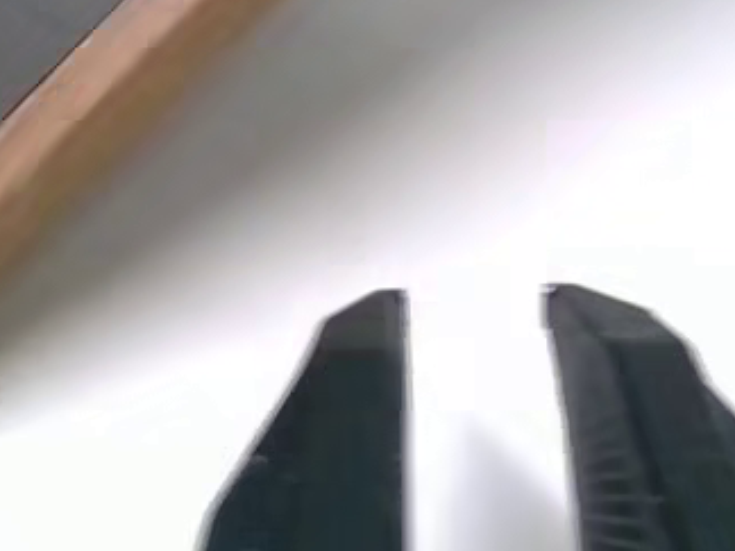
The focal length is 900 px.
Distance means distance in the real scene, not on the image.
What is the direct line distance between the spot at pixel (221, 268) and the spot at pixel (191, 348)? It comes to 0.5 in.
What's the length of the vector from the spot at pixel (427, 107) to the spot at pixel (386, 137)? Around 0.3 in.
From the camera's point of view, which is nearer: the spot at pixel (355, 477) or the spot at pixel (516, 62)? The spot at pixel (355, 477) sits closer.
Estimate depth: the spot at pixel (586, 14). 6.0 in, roughly.
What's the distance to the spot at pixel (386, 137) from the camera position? Roughly 5.9 in from the viewpoint.
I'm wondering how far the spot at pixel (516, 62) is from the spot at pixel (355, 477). Somewhere around 4.0 in.
